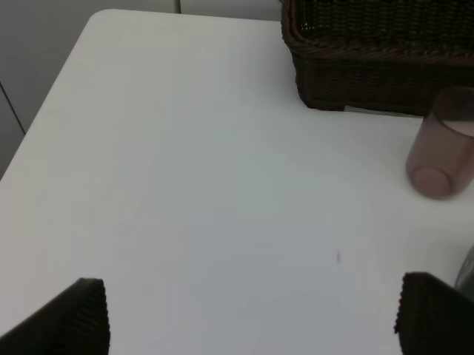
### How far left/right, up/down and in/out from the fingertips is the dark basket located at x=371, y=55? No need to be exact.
5 inches right, 1 inch up, 14 inches forward.

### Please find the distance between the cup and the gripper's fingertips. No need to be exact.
14 inches.

